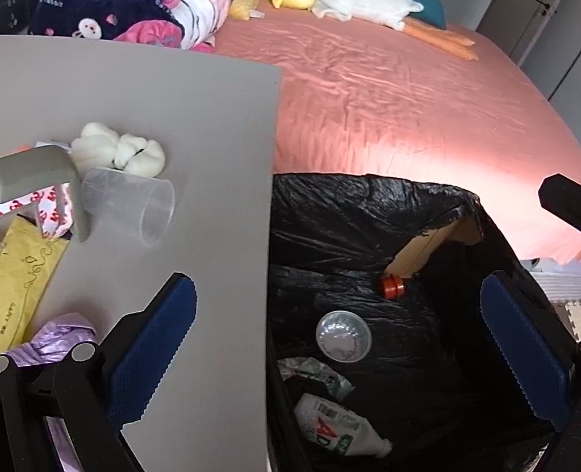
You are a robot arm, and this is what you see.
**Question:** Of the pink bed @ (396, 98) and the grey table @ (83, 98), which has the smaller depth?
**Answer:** The grey table.

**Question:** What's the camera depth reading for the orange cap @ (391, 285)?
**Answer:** 55.1 cm.

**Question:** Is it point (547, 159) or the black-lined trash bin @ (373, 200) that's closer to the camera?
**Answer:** The black-lined trash bin @ (373, 200).

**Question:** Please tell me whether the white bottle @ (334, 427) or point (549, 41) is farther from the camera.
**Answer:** Point (549, 41).

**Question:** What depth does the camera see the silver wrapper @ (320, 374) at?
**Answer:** 45.6 cm.

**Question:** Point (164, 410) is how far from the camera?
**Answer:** 16.4 cm.

